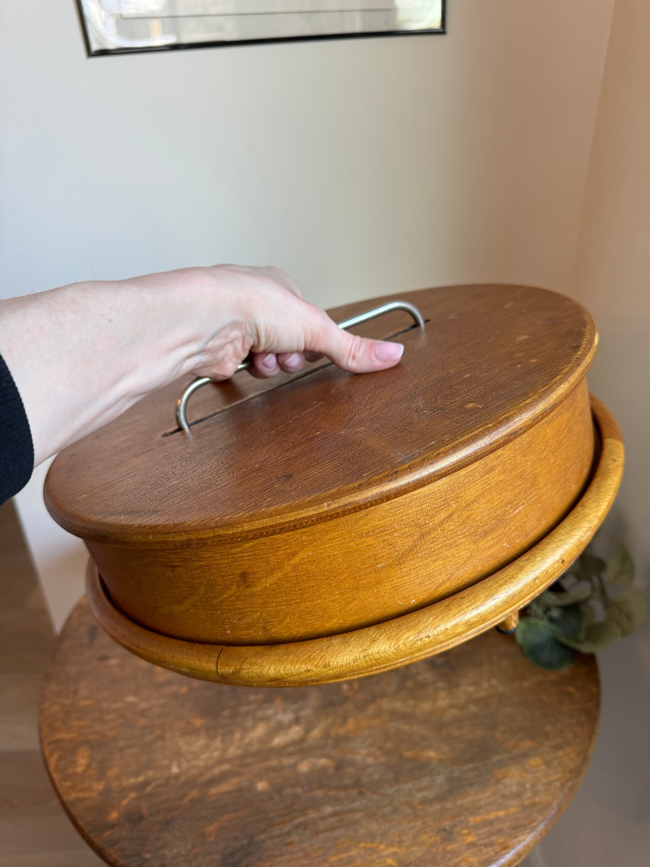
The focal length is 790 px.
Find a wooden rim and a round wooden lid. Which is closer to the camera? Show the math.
Wooden rim: at (398, 630), depth ≈ 39.7 cm
Round wooden lid: at (331, 424), depth ≈ 44.5 cm
Compare the depths: 39.7 < 44.5
Closer to the camera: wooden rim
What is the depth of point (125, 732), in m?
0.61
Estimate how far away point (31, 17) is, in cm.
64.5
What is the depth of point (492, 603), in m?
0.40
